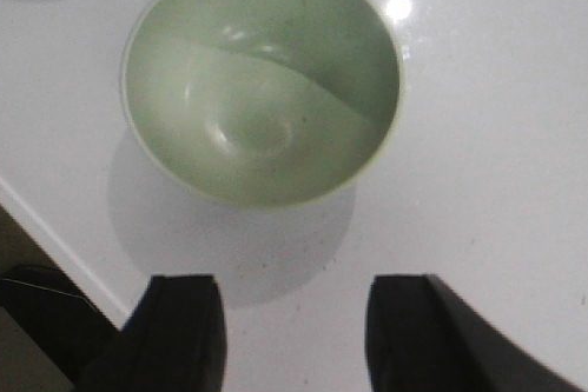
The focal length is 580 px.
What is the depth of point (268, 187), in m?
0.30
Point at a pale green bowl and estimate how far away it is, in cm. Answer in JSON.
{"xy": [263, 73], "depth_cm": 33.3}
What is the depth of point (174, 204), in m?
0.32
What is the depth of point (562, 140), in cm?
33.7
